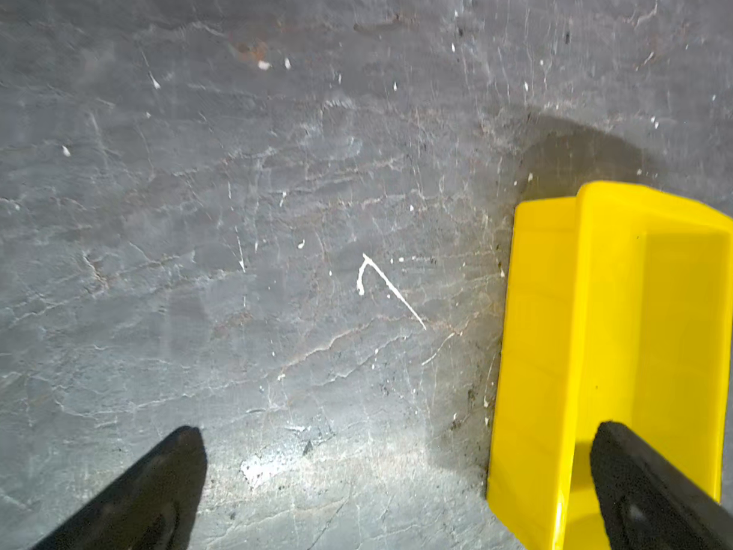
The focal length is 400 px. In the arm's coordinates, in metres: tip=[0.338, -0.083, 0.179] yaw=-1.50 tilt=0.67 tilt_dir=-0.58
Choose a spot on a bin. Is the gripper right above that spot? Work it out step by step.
Bin: pixel (623, 262)
Where the gripper would land: (282, 329)
Offset right in the picture ≈ 0.302 m
Offset up in the picture ≈ 0.033 m
Picture right, in the arm's axes = (cos(yaw), sin(yaw)) = (cos(-1.50), sin(-1.50)) = (0.071, -0.997)
Picture up, in the arm's axes = (-sin(yaw), cos(yaw)) = (0.997, 0.071)
Move = offset right × picture right + offset up × picture up = 0.302 × (0.071, -0.997) + 0.033 × (0.997, 0.071) = (0.054, -0.299) m
New position = tip + move = (0.338, -0.083) + (0.054, -0.299) = (0.392, -0.382) m
Length of the move = √(0.054² + (-0.299)²) = 0.304 m
Lined up (within 0.02 m)? 0.304 ≥ 0.02, so no
